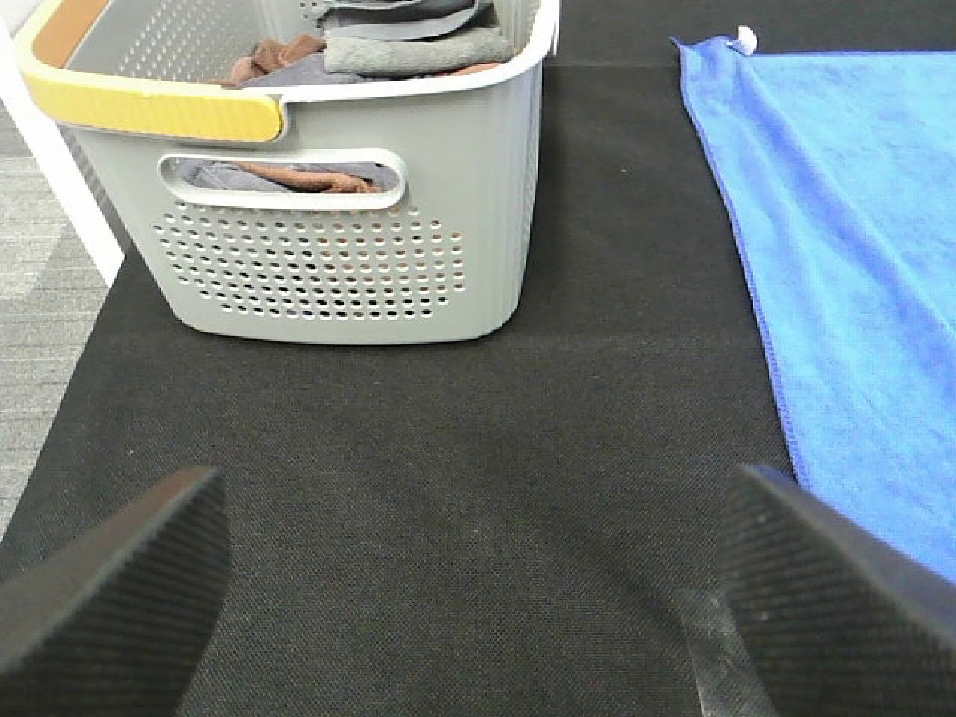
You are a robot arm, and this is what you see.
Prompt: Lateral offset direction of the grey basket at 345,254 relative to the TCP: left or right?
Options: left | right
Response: left

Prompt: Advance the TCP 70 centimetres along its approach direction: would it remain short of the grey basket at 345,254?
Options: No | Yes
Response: No

